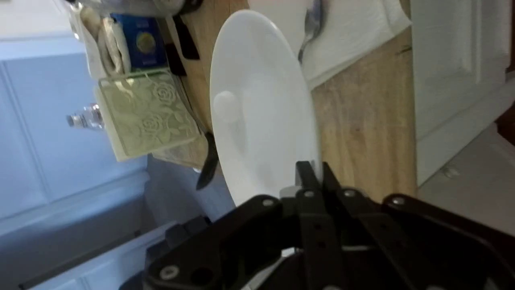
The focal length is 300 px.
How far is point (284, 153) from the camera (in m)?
0.207
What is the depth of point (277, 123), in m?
0.203
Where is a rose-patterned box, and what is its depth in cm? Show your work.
Pixel: (149, 113)
Edge pixels: (103, 122), (187, 100)
Size in pixels = sqrt((187 - 103)^2 + (122 - 100)^2) = 87 px
Actual size: about 16.6 cm
Distance from the camera = focal length * actual size / size in pixels = 300 * 16.6 / 87 = 57.2 cm
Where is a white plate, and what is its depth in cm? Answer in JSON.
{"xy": [262, 96], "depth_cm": 20.6}
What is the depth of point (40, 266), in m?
3.245
